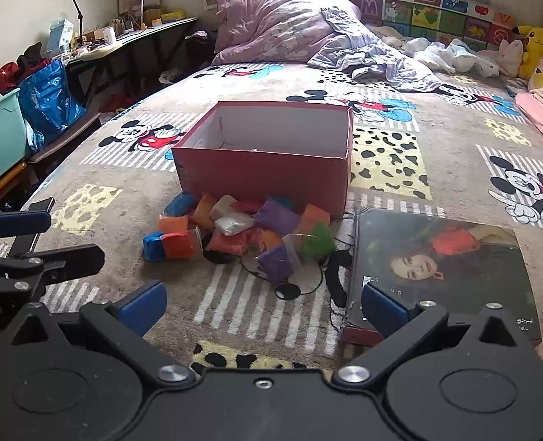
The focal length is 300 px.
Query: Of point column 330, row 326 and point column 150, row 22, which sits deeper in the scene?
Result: Point column 150, row 22.
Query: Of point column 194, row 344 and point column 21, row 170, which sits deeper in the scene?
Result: Point column 21, row 170.
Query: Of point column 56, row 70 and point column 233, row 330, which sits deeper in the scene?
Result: Point column 56, row 70.
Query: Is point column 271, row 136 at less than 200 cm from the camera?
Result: Yes.
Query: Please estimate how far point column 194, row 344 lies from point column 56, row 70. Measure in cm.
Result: 135.0 cm.
